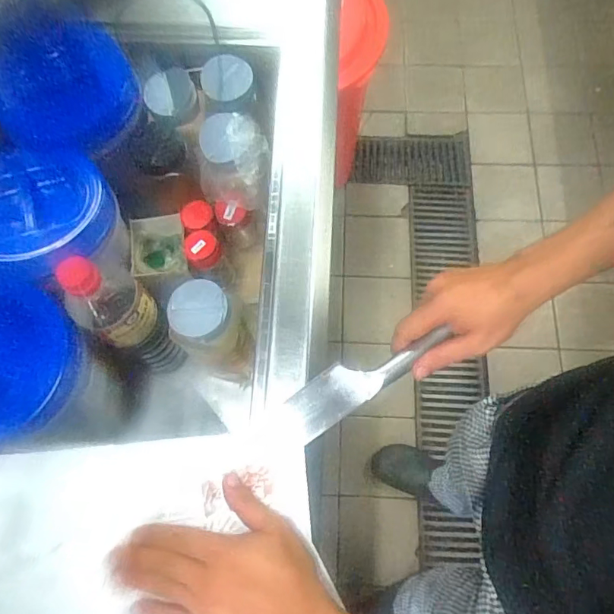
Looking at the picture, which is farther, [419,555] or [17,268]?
[419,555]

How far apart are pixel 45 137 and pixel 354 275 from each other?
1.012 m

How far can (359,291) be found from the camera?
4.745ft

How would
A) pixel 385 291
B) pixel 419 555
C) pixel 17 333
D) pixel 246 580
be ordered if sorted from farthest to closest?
pixel 385 291
pixel 419 555
pixel 17 333
pixel 246 580

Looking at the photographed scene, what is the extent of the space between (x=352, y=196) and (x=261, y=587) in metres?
1.317

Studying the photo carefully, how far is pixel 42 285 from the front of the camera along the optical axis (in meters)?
0.512

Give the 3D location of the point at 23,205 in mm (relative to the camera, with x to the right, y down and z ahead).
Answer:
(-318, -114, 531)

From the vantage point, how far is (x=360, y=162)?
1.648 metres

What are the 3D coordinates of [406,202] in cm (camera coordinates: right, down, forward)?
(32.6, -34.1, 154.0)

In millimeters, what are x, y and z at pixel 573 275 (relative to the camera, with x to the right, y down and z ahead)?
(232, -27, 411)

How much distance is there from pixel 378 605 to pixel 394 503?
9.30 inches

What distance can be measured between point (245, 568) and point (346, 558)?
94.7 cm

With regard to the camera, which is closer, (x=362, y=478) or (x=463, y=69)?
(x=362, y=478)

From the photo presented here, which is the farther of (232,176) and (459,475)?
(459,475)

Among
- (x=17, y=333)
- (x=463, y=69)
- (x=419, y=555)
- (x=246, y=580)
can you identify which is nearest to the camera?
(x=246, y=580)

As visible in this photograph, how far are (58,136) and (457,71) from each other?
64.72 inches

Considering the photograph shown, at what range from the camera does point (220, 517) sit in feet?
1.351

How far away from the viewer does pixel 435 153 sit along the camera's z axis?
5.487 feet

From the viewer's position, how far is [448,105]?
1715 millimetres

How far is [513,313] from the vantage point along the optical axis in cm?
42.1

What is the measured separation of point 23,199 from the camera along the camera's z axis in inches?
20.98

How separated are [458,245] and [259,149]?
110.7 centimetres

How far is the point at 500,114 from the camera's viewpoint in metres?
1.641
